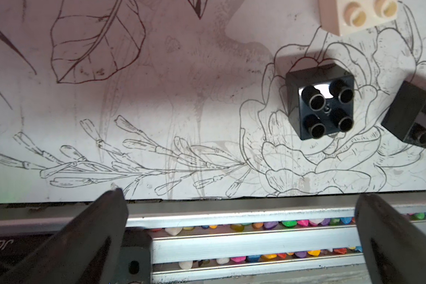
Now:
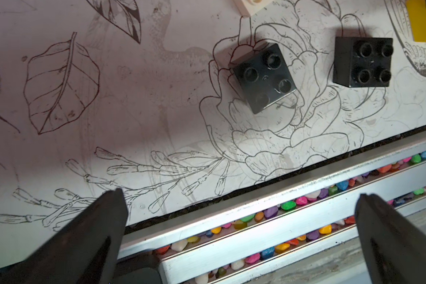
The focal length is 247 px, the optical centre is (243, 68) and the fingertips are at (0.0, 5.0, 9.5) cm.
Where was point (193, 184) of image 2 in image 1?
[207, 179]
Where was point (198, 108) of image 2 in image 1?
[238, 108]
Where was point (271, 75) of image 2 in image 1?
[334, 106]
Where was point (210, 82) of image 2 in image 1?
[260, 86]
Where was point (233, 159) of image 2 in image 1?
[255, 167]
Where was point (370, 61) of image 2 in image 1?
out of view
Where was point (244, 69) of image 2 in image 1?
[312, 94]
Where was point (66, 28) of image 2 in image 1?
out of view
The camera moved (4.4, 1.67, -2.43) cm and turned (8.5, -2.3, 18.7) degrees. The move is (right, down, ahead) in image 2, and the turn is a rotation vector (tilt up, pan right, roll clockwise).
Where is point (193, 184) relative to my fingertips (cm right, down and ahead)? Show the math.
In image 1: (207, 179)
Lens distortion: small
With the camera's turn undone = (207, 179) rotated by (-8.5, 2.3, -18.7) degrees = (261, 230)
Parallax in x = 261 - 193 = 68 px
Pixels from centre = 261 - 243 = 18 px
Depth = (focal length × move right - pixels from centre × move ahead) / parallax = (247 × 4.4 - 18 × (-2.43)) / 68 = (1086.8 - (-43.74)) / 68 = 1130.54 / 68 = 16.6 cm
Right of the camera ≈ -3.4 cm
Down from the camera ≈ 7.3 cm
Offset = (right, down, depth) - fingertips = (-3.4, 7.3, 16.6) - (0.0, 5.0, 9.5) = (-3.4, 2.3, 7.1) cm
Between the fingers? no
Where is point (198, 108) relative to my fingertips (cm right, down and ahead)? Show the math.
In image 1: (238, 108)
Lens distortion: small
With the camera's turn undone = (238, 108) rotated by (-8.5, 2.3, -18.7) degrees = (267, 144)
Parallax in x = 267 - 198 = 69 px
Pixels from centre = 267 - 243 = 24 px
Depth = (focal length × move right - pixels from centre × move ahead) / parallax = (247 × 4.4 - 24 × (-2.43)) / 69 = (1086.8 - (-58.32)) / 69 = 1145.12 / 69 = 16.6 cm
Right of the camera = (x - centre x) × depth / focal length = (198 - 243) × 16.6 / 247 = -3.0 cm
Down from the camera = (y - centre y) × depth / focal length = (108 - 68) × 16.6 / 247 = 2.7 cm
Offset = (right, down, depth) - fingertips = (-3.0, 2.7, 16.6) - (0.0, 5.0, 9.5) = (-3.0, -2.3, 7.1) cm
Between the fingers? no
